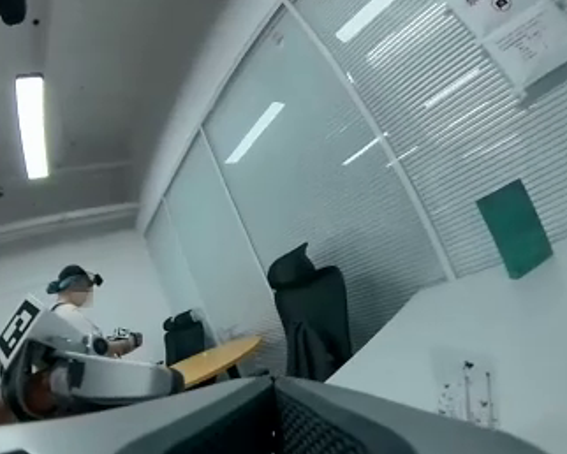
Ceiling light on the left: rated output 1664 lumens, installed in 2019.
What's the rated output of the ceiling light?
The ceiling light is rated at 1664 lumens.
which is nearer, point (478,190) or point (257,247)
point (478,190)
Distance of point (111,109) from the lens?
around 2.81 m
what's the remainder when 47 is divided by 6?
5
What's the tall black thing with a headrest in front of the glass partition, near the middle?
An office chair
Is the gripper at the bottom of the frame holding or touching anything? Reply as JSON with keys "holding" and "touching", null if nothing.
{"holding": null, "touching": null}
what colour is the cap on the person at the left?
The cap is black.
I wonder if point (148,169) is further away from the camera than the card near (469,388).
yep
